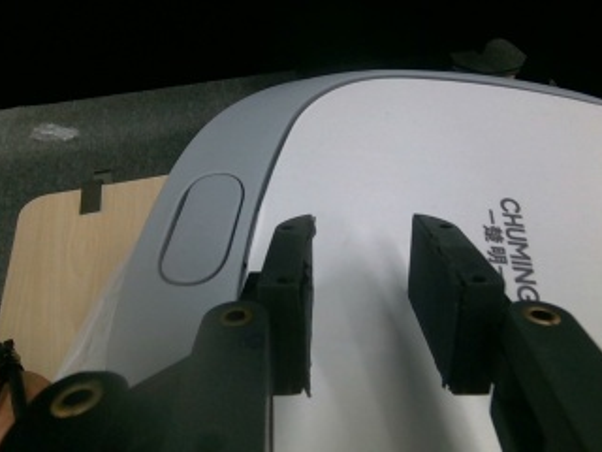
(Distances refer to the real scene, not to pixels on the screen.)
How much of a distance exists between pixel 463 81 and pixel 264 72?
52.85 inches

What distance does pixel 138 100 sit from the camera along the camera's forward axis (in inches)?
60.94

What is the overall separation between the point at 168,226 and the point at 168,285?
2.2 centimetres

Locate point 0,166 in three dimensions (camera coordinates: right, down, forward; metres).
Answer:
(-0.967, -0.192, 1.376)

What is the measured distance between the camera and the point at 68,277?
403mm

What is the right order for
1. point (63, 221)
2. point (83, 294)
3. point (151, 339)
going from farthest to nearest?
point (63, 221) → point (83, 294) → point (151, 339)

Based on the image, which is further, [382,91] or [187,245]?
[382,91]

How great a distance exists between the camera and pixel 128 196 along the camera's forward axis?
0.460 meters

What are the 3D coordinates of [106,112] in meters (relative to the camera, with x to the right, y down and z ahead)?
(-0.700, -0.412, 1.516)

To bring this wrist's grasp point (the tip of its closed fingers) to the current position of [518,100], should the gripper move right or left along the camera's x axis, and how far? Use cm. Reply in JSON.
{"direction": "right", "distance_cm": 7.7}

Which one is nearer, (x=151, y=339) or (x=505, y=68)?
(x=151, y=339)

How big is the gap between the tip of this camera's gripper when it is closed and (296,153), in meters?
0.055

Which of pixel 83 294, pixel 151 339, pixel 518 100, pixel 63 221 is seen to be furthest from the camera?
pixel 63 221

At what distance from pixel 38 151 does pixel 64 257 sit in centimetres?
121.5

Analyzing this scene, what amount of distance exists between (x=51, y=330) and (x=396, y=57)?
1419 millimetres

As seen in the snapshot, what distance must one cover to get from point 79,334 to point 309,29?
133.1 centimetres

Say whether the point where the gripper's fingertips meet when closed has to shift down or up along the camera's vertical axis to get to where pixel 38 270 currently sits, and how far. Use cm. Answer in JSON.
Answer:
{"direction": "down", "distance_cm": 3.6}

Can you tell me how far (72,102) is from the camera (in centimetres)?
154.6

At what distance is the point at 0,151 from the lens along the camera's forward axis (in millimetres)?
1415

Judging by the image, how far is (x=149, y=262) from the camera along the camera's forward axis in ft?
0.411

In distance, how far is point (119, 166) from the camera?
4.507 feet

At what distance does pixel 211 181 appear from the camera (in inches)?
5.53

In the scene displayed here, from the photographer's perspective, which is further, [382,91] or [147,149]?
[147,149]

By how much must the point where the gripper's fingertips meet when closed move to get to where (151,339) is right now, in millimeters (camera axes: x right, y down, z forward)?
(-55, 24, -1)

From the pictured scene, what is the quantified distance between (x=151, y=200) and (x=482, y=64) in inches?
59.08

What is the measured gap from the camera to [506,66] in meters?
1.491

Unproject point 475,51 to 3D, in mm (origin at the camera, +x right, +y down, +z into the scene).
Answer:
(677, -677, 1541)
